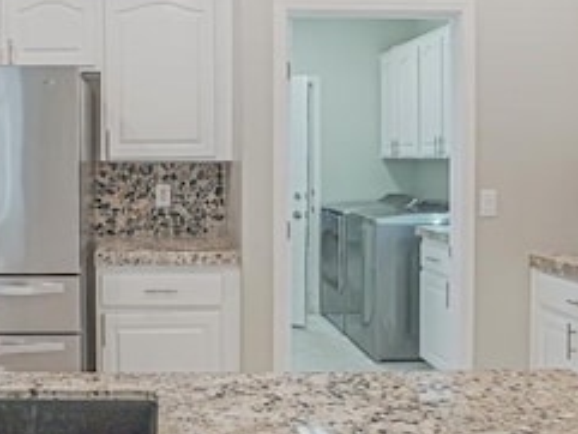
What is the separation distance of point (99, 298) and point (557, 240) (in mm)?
2009

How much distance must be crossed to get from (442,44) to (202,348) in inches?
107

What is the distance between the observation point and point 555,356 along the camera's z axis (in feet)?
10.8

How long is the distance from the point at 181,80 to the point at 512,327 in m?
1.84

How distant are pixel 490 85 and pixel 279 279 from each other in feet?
4.11

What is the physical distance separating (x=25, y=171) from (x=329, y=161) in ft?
12.1

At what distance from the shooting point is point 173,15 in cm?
338

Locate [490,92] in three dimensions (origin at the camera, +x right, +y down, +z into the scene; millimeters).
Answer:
(848, -553, 3369)

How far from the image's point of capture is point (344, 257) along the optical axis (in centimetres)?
560

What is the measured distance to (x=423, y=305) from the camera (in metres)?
4.65

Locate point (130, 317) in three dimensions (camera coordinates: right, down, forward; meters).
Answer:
(-0.69, 0.43, 3.10)

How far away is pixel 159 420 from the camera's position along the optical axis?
111cm

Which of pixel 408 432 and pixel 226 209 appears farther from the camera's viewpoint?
pixel 226 209

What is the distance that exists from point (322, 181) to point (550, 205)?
2910 mm

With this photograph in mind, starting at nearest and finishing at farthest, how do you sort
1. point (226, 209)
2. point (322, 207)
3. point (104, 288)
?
point (104, 288) → point (226, 209) → point (322, 207)

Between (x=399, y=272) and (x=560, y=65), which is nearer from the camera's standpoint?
(x=560, y=65)

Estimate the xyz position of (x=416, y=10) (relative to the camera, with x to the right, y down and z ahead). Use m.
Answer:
(0.53, -0.91, 3.30)

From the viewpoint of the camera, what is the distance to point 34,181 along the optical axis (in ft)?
9.30

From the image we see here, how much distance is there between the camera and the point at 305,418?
1.16 meters

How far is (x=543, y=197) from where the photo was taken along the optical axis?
3441 mm

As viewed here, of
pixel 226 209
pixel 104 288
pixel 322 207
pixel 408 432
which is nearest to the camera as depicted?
pixel 408 432

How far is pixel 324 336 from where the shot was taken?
564 cm

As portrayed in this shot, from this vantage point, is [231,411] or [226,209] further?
[226,209]
